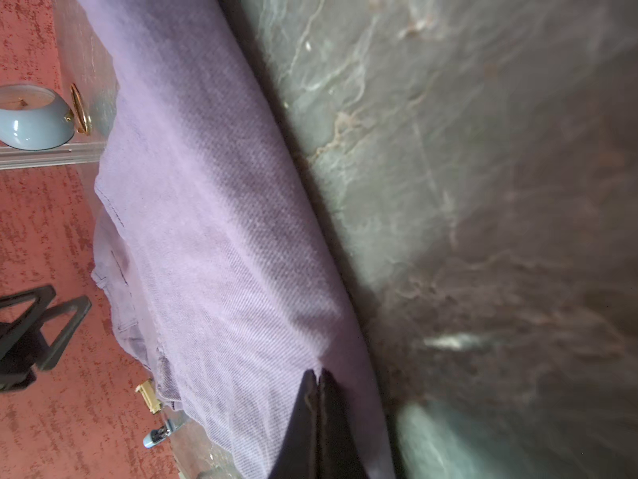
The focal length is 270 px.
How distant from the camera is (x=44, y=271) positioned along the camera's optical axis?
602mm

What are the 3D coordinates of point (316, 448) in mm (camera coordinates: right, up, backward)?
(-1, -47, -66)

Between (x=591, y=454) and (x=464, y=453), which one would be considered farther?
(x=464, y=453)

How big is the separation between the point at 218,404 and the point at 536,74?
0.20 meters

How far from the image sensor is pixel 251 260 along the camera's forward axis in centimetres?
9.2

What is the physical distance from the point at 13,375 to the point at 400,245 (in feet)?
1.34

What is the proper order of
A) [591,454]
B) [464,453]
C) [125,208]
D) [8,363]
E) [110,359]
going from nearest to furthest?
[591,454]
[464,453]
[125,208]
[8,363]
[110,359]

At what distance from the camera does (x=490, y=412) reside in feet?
0.23

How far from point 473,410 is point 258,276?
7.2 centimetres

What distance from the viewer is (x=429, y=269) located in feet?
0.23

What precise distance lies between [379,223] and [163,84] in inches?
3.03

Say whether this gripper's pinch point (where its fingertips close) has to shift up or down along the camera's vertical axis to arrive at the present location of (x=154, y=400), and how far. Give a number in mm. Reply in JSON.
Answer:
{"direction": "down", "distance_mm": 270}

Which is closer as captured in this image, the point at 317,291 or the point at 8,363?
the point at 317,291

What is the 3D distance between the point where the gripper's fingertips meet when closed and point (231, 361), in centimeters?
7.2

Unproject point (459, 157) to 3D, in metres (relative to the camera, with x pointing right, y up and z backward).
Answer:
(0.030, 0.017, -0.058)

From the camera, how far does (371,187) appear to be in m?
0.08

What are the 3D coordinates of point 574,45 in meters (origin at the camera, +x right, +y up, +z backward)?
(0.041, 0.029, -0.043)

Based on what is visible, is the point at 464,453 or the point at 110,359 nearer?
the point at 464,453

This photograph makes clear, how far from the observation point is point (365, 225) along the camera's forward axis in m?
0.08

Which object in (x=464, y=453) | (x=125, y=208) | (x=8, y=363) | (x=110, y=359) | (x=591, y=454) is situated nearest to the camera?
(x=591, y=454)

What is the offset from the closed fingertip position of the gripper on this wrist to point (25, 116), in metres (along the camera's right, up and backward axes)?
(-0.368, 0.194, -0.234)

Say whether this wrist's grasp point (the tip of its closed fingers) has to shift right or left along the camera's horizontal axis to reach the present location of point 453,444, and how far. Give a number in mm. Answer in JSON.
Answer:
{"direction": "right", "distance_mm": 41}

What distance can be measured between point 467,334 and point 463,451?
35 millimetres

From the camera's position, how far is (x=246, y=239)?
0.294ft

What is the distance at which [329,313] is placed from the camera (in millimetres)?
88

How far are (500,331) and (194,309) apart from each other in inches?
6.38

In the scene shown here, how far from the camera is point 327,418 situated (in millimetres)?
72
